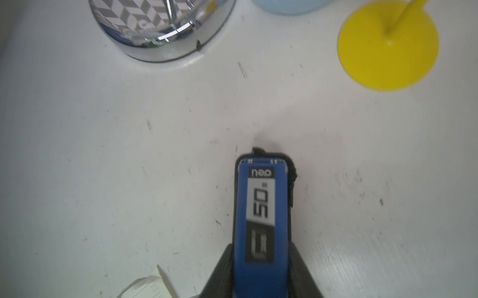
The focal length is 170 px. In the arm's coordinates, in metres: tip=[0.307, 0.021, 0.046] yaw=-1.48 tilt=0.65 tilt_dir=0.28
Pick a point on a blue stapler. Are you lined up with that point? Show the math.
Blue stapler: at (261, 196)
Going straight down, the gripper lands at: (257, 250)
Gap right in the image ≈ 0.005 m
Gap up in the image ≈ 0.029 m
Image right, in the arm's axes = (cos(yaw), sin(yaw)) = (cos(-1.48), sin(-1.48)) = (0.091, -0.996)
Image up, in the arm's axes = (-sin(yaw), cos(yaw)) = (0.996, 0.091)
Move = gap right * image right + gap up * image up = 0.005 * (0.091, -0.996) + 0.029 * (0.996, 0.091) = (0.029, -0.002) m
Goal = tip + move = (0.307, 0.021) + (0.029, -0.002) = (0.336, 0.019) m
Length of the move = sqrt(0.029^2 + (-0.002)^2) = 0.029 m
Lined up (within 0.02 m)? 0.029 >= 0.02, so no
